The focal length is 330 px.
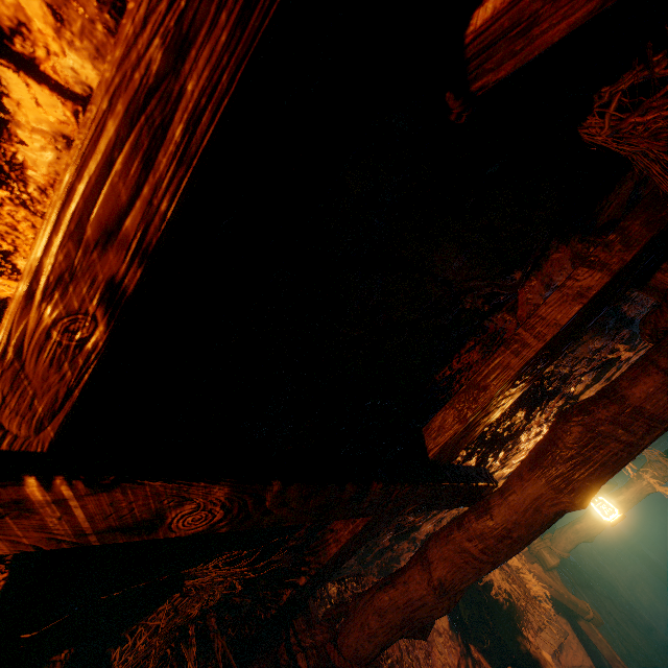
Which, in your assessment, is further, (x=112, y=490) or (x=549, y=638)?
(x=549, y=638)

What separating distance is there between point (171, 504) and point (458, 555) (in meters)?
2.02

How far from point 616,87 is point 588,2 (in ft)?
1.85

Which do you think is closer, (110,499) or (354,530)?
(110,499)

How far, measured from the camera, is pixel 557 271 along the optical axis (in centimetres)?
211

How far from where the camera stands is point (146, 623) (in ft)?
6.32

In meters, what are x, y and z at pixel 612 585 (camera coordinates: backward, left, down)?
(-9.41, -7.83, 7.07)

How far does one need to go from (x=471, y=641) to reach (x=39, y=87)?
6751 mm

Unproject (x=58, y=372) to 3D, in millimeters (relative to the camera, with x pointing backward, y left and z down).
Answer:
(-667, 550, 76)

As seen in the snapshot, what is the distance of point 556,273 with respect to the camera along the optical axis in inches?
83.2

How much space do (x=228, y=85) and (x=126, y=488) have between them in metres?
0.92

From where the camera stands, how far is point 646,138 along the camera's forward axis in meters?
1.03

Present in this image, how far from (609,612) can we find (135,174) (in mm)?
12299

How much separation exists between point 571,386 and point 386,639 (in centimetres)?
254

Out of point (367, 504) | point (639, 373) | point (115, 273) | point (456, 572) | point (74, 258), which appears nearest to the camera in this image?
point (74, 258)

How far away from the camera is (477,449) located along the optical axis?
2.73m

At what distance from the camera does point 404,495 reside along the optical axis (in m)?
1.75

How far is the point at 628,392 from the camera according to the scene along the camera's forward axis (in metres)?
1.83

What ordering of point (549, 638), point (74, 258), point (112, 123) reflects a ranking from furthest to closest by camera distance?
point (549, 638) > point (74, 258) > point (112, 123)

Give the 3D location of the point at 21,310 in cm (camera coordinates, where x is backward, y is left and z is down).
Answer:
(-58, 54, -4)

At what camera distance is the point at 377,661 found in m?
2.60

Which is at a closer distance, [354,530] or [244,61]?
[244,61]

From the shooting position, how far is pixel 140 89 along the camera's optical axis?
0.48 m
